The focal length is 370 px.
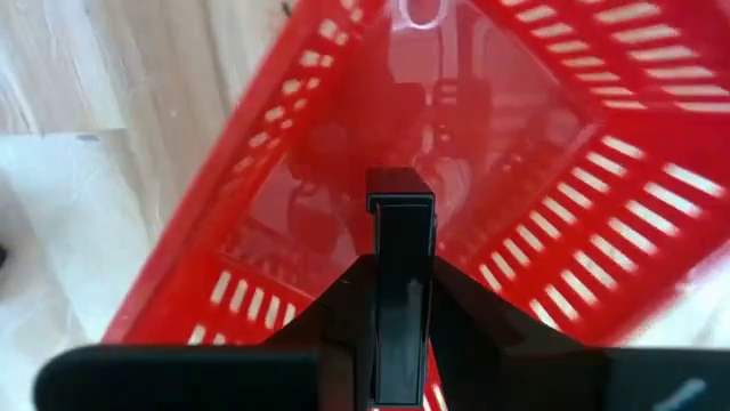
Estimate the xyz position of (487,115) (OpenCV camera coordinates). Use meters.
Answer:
(0.042, -0.032, 0.127)

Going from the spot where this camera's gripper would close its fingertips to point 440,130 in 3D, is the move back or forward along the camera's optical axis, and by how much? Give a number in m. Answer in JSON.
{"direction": "forward", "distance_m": 0.019}

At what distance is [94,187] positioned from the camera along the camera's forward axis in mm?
129

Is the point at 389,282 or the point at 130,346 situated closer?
the point at 130,346

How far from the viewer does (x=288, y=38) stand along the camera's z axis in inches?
4.43

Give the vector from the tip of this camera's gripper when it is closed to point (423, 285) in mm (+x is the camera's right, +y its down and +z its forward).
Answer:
(4, 0, -19)

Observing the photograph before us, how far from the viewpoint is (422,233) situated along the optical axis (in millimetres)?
86

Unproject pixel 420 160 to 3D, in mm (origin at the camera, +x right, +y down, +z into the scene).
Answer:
(20, -17, 132)

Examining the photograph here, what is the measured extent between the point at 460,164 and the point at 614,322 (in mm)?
67

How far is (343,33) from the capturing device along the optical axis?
0.366 ft

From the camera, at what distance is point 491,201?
5.50 inches

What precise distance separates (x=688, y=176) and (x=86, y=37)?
0.582ft

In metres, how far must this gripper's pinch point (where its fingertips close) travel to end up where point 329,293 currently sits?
0.04

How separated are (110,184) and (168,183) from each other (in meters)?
0.02

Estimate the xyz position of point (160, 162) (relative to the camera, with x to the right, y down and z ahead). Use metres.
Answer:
(-0.071, -0.015, 0.127)

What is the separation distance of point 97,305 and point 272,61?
0.399ft

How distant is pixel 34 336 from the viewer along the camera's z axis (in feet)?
0.50

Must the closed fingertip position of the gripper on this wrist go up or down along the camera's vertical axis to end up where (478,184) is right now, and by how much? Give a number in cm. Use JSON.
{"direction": "up", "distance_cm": 2.7}

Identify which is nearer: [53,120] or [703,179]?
[703,179]

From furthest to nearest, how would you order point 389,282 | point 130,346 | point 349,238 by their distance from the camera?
point 349,238 > point 389,282 > point 130,346

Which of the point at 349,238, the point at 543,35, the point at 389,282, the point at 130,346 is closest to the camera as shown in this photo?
the point at 130,346

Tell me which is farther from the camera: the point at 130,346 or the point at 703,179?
the point at 703,179

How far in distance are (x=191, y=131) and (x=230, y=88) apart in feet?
0.07

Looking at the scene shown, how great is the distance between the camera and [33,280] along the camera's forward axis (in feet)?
0.47

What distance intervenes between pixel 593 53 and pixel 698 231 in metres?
0.06

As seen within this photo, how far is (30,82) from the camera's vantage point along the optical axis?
0.372ft

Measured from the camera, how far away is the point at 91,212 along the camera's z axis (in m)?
0.13
